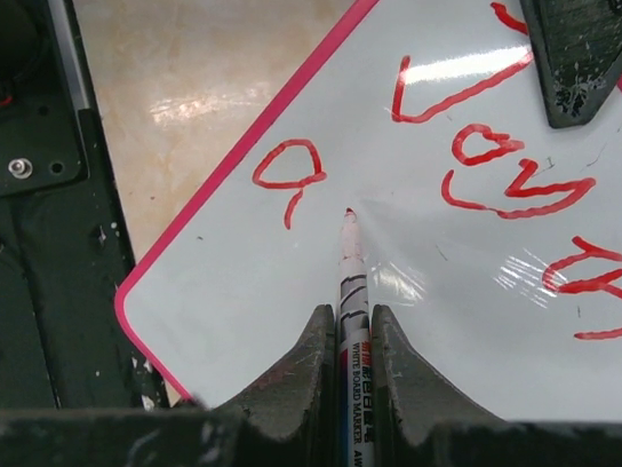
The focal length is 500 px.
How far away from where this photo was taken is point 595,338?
0.168 metres

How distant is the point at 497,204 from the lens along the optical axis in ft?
0.555

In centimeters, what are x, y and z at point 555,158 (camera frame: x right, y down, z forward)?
(8.0, -2.5, 15.4)

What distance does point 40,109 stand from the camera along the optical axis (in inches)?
13.83

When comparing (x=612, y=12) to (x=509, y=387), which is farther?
(x=509, y=387)

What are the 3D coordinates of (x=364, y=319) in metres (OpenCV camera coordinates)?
(0.014, 0.022, 0.126)

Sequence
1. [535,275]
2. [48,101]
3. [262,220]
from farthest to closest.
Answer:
1. [48,101]
2. [262,220]
3. [535,275]

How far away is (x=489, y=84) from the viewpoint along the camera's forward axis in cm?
15.7

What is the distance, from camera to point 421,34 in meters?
0.163

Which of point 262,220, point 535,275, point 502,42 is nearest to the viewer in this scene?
point 502,42

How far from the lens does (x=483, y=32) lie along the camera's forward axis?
0.153m

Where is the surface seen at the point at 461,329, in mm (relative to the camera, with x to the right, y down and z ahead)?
(61, 39, 195)

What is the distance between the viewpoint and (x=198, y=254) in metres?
0.254

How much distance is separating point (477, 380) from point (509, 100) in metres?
0.115

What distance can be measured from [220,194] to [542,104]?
14.2 cm

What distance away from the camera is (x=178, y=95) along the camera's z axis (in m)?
0.362

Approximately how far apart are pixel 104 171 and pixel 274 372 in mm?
305

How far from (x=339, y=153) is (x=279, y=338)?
10.3 cm

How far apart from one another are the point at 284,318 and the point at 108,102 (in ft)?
0.716

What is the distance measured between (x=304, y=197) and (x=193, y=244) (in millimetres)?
73

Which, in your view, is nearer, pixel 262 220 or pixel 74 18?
pixel 262 220

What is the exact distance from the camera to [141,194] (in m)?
0.356

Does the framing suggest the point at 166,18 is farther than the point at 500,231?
Yes
